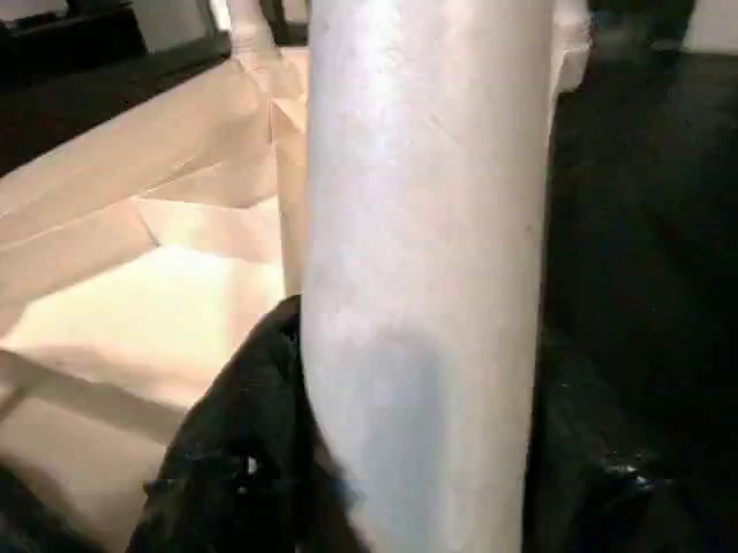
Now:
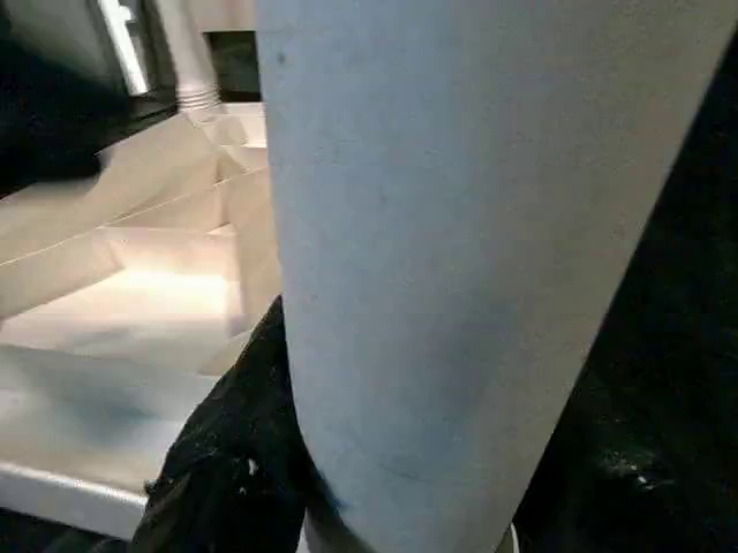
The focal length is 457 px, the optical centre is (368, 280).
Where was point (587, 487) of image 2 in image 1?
on the gripper
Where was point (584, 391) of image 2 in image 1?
on the gripper
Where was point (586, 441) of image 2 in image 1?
on the gripper
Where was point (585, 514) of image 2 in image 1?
on the gripper
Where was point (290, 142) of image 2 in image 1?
moved
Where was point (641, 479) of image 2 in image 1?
on the gripper
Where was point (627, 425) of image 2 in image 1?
on the gripper
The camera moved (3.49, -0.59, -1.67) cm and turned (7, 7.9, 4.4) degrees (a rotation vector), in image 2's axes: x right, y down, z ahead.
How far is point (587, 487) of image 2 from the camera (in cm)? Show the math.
Same point in image 1: it moves with the camera, so can't triangulate
Estimated depth ≈ 6.6 cm
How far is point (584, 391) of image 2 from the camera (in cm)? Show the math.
Same point in image 1: it moves with the camera, so can't triangulate
Estimated depth ≈ 7.5 cm
